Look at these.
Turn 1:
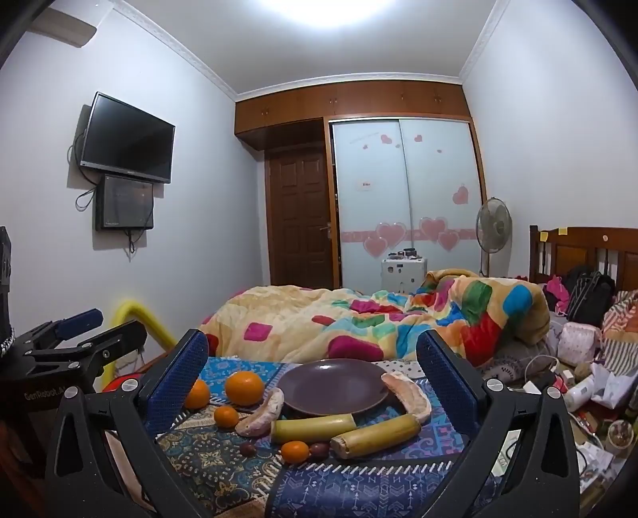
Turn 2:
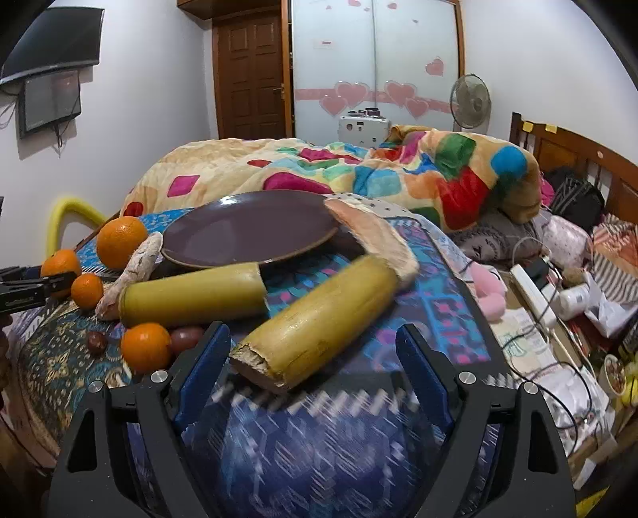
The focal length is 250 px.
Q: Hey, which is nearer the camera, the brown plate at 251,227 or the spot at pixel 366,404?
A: spot at pixel 366,404
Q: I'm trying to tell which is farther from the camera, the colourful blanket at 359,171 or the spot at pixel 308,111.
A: spot at pixel 308,111
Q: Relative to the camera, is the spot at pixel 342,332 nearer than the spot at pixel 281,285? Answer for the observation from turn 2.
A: Yes.
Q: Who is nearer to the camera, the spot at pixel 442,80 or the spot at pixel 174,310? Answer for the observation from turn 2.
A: spot at pixel 174,310
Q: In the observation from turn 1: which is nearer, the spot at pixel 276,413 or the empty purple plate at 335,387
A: spot at pixel 276,413
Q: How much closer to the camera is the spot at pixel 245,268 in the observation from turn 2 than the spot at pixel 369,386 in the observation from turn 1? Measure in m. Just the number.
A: 0.228
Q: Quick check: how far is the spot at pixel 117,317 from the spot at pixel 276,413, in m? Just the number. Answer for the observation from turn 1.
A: 1.232
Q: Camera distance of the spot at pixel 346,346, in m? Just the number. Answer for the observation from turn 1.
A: 0.630
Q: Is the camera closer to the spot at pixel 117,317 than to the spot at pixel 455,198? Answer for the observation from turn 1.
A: Yes.
